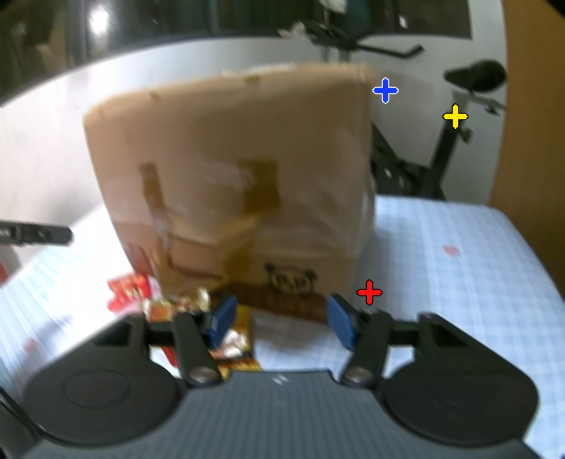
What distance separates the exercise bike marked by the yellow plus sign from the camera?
Roughly 69.0cm.
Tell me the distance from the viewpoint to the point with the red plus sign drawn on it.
It's 28.2cm away.
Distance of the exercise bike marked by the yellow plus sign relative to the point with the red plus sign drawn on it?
The distance is about 79.8cm.
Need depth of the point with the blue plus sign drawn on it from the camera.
Looks like 114.4cm.
